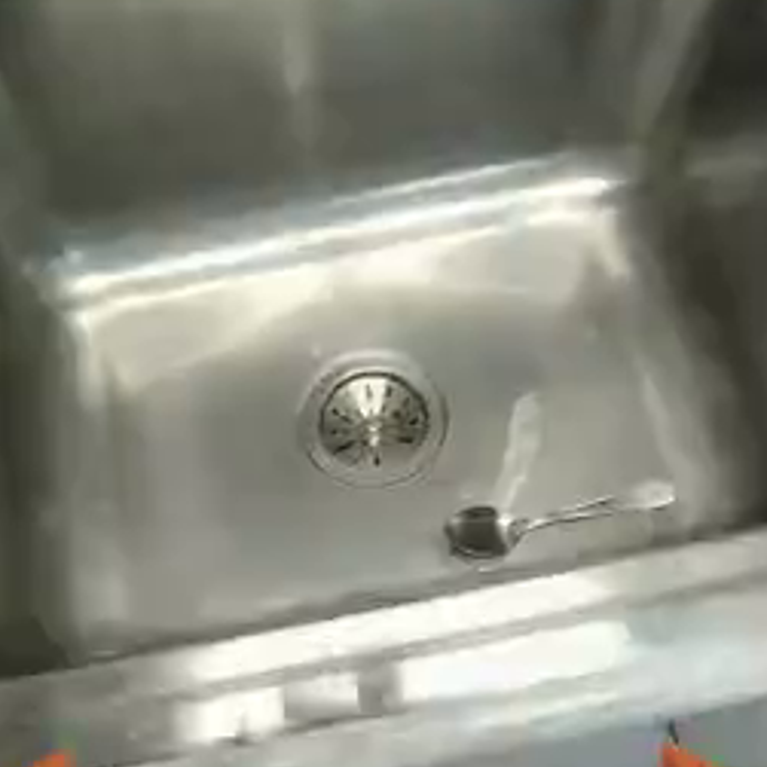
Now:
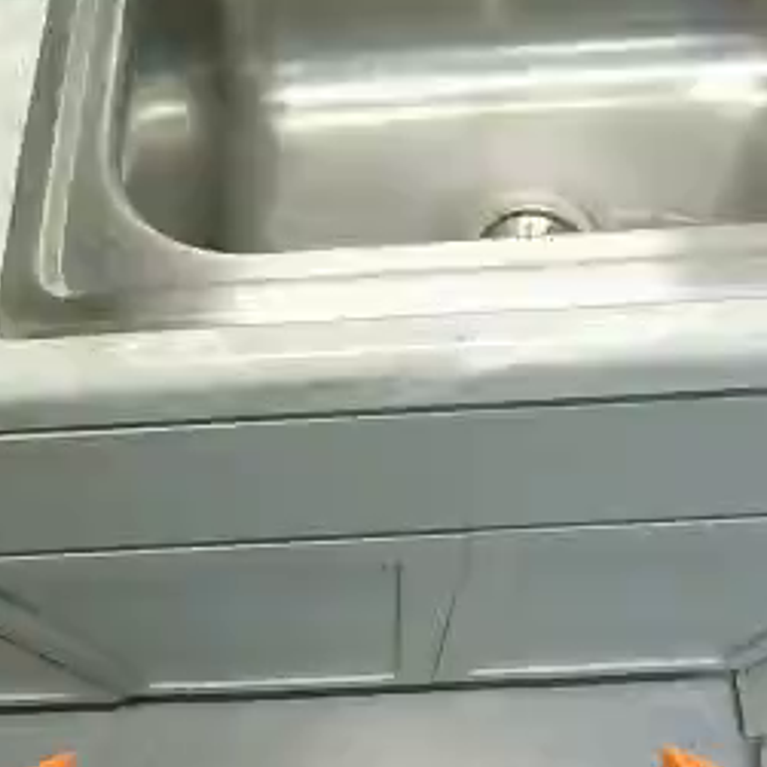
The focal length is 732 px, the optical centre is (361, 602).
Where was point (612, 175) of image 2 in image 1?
[448, 331]
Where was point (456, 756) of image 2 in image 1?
out of view
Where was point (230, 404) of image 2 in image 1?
out of view
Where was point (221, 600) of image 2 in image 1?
out of view
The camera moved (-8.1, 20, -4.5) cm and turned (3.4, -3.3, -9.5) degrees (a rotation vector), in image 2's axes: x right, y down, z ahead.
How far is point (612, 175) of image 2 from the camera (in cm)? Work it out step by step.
In image 1: (448, 331)
Lens distortion: small
Corrected for the turn = (448, 331) rotated by (-3.4, 3.3, 9.5) degrees = (529, 398)
Shift in y = 398 - 175 = 223 px
Pixels from centre = 398 - 602 = -204 px
Depth = (focal length * move down - pixels from centre * move ahead) / shift = (732 * 20 - (-204) * (-4.5)) / 223 = (14640 - 918) / 223 = 13722 / 223 = 61.5 cm
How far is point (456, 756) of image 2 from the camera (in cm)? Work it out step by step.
In image 1: out of view, so can't triangulate
Depth: about 109.2 cm
